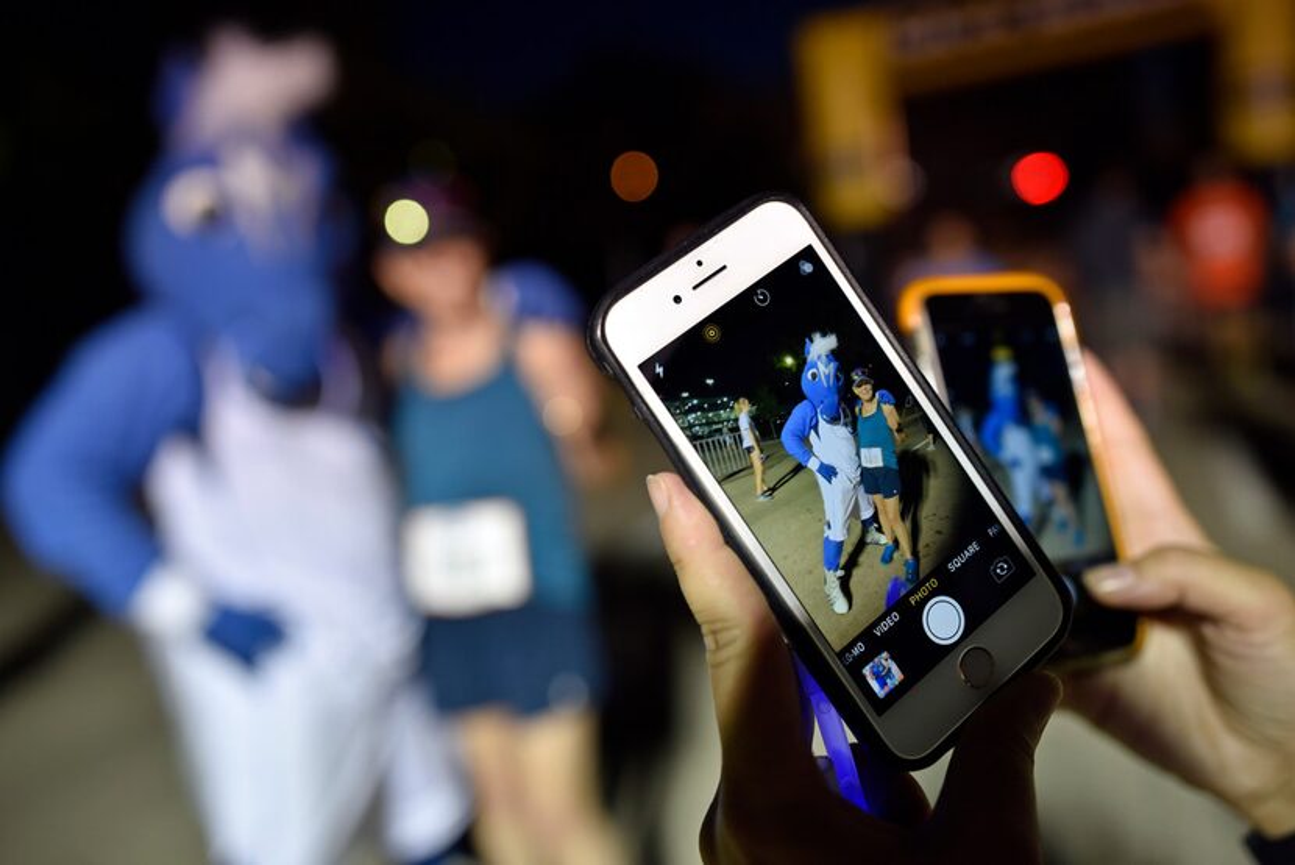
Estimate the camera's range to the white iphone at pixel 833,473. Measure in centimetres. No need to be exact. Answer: 33 centimetres
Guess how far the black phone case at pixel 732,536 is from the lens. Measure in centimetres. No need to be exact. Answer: 33 centimetres
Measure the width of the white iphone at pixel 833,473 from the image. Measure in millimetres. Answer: 63 millimetres
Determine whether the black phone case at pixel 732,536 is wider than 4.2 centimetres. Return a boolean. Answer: true
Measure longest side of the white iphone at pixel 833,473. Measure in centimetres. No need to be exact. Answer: 14 centimetres
